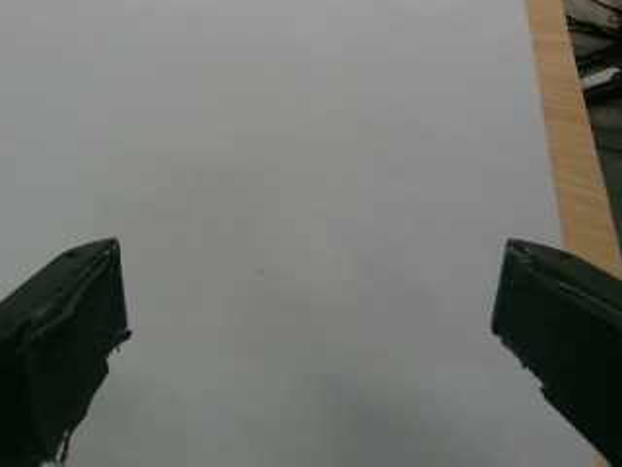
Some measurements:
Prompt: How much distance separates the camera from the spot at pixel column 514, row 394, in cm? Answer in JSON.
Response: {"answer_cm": 14.5}

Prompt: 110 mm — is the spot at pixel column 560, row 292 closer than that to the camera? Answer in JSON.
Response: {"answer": true}

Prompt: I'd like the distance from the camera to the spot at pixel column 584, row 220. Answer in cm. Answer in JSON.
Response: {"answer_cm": 21.6}

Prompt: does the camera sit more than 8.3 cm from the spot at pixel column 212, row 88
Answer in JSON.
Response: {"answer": true}

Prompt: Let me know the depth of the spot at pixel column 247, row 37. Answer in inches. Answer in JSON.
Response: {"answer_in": 8.8}

